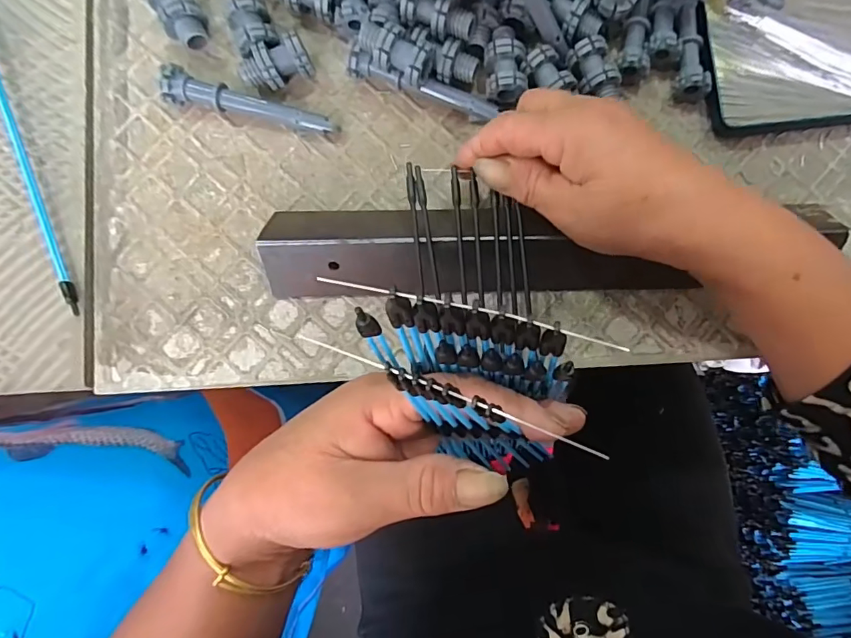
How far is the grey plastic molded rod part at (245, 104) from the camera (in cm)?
27.5
